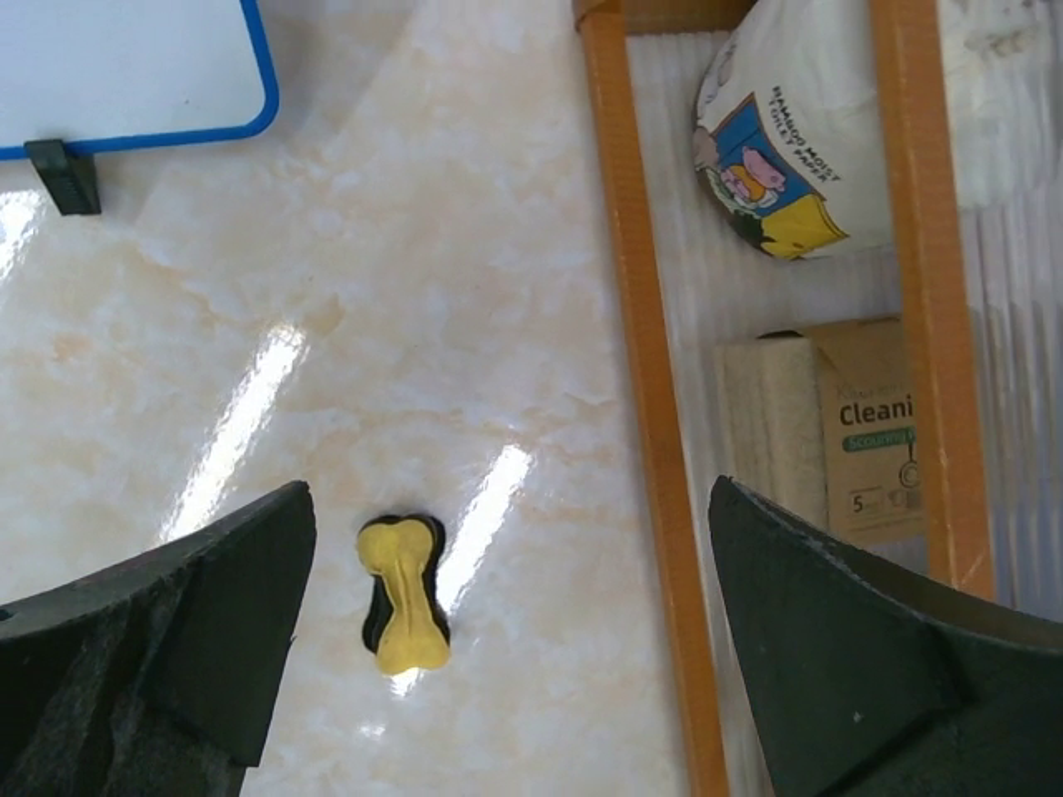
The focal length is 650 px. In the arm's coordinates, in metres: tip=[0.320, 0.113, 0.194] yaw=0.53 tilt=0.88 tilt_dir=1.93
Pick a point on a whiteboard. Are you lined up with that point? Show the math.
Whiteboard: pixel (105, 75)
Where the gripper would land if lowered vertically: (441, 439)
Offset right in the picture ~ -0.135 m
Offset up in the picture ~ 0.143 m
Picture right, in the arm's axes = (cos(yaw), sin(yaw)) = (cos(0.53), sin(0.53)) = (0.863, 0.506)
Picture up, in the arm's axes = (-sin(yaw), cos(yaw)) = (-0.506, 0.863)
Move = offset right * picture right + offset up * picture up = -0.135 * (0.863, 0.506) + 0.143 * (-0.506, 0.863) = (-0.189, 0.055) m
Target = tip + move = (0.320, 0.113) + (-0.189, 0.055) = (0.131, 0.168) m
Length of the move = sqrt((-0.189)**2 + 0.055**2) = 0.197 m
Lined up (within 0.02 m)? 0.197 >= 0.02, so no
